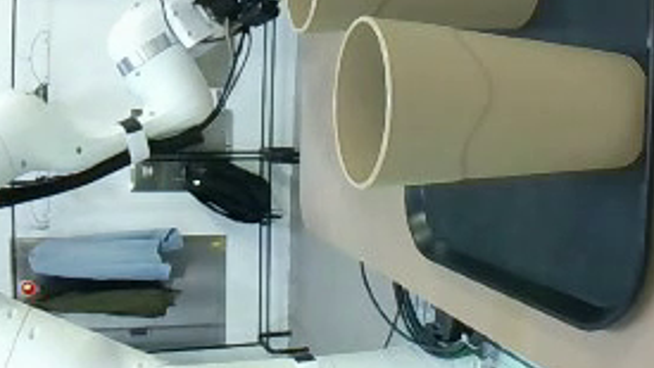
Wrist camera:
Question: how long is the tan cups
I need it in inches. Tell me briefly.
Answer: 6.7 inches, roughly.

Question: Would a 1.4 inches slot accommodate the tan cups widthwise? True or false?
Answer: false

